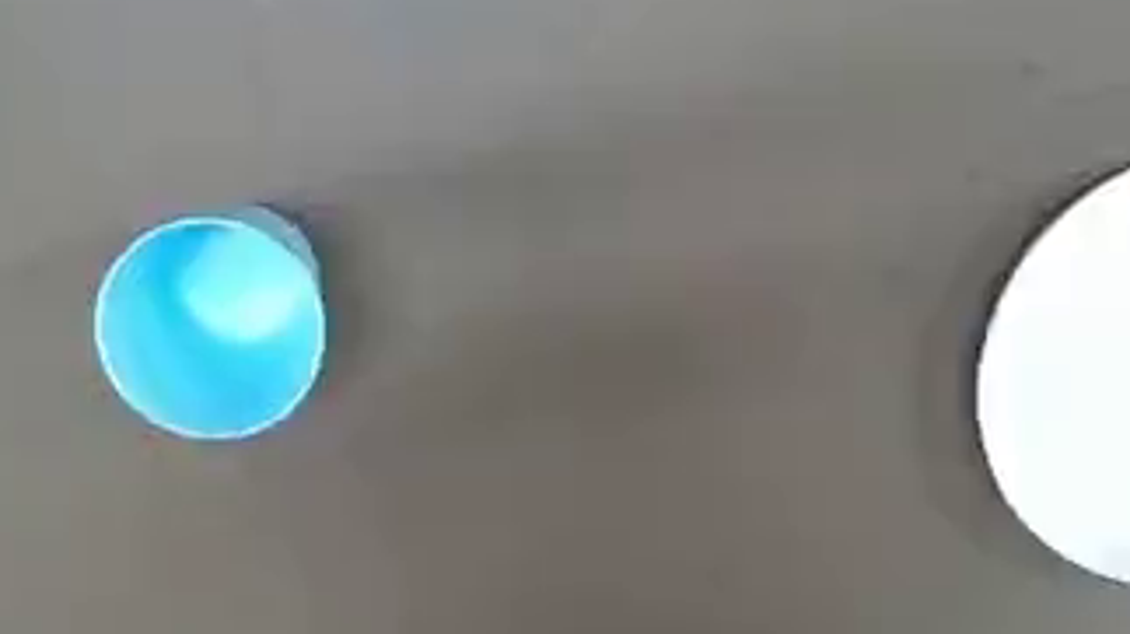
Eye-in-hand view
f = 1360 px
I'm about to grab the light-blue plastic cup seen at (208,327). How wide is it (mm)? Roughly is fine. ~86 millimeters
